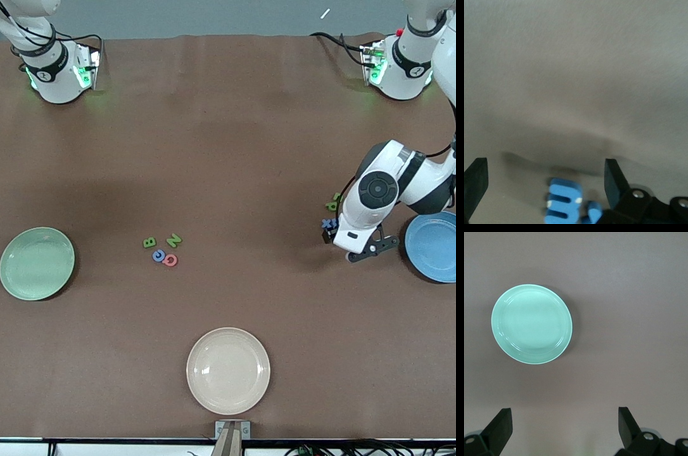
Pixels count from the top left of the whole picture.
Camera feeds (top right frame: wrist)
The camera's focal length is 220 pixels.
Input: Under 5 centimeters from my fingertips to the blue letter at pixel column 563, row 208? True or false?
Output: True.
